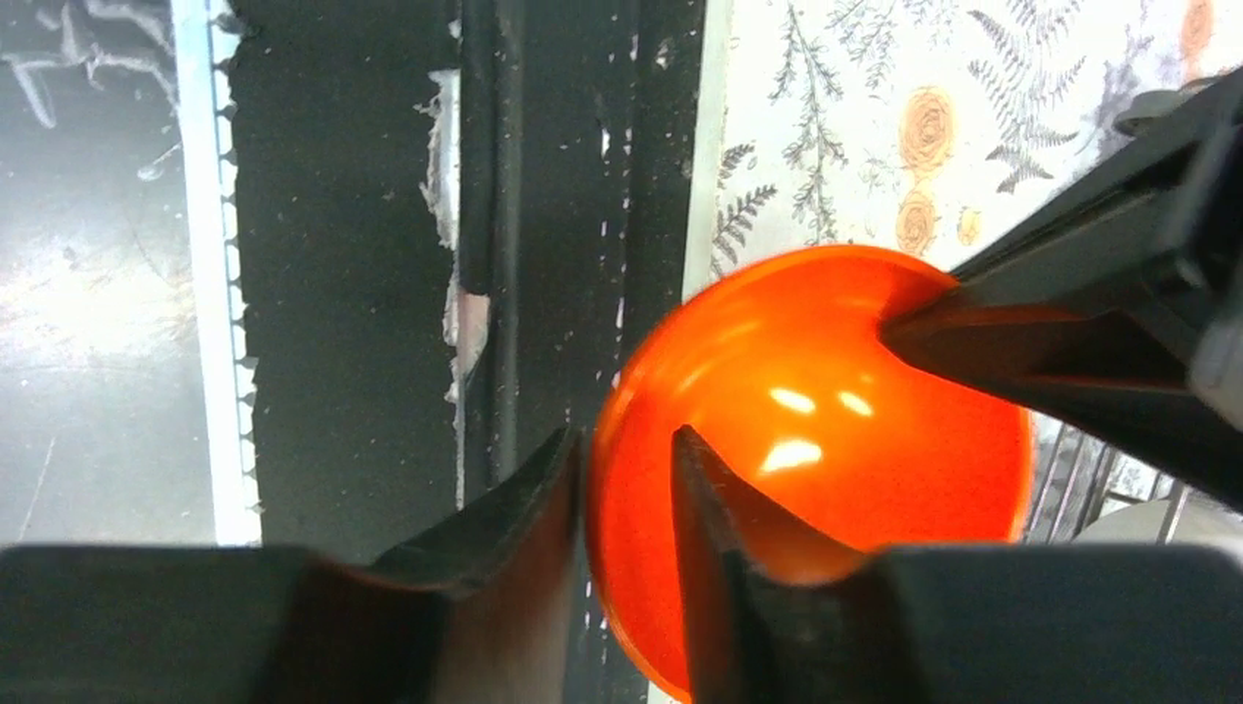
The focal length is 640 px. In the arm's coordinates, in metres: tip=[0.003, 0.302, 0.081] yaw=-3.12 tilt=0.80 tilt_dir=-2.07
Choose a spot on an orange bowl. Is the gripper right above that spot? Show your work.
Orange bowl: at (887, 453)
Where the gripper would land: (624, 437)
Error right in the picture ≈ 0.073 m
Error up in the picture ≈ -0.012 m
Picture right, in the arm's axes = (cos(yaw), sin(yaw)) = (cos(-3.12), sin(-3.12)) = (-1.000, -0.022)
Picture up, in the arm's axes = (-sin(yaw), cos(yaw)) = (0.022, -1.000)
Move = error right × picture right + error up × picture up = 0.073 × (-1.000, -0.022) + (-0.012) × (0.022, -1.000) = (-0.073, 0.010) m
Goal = tip + move = (0.003, 0.302) + (-0.073, 0.010) = (-0.070, 0.312) m
Length of the move = √((-0.073)² + 0.010²) = 0.074 m
Lined up (within 0.02 m)? 0.074 ≥ 0.02, so no
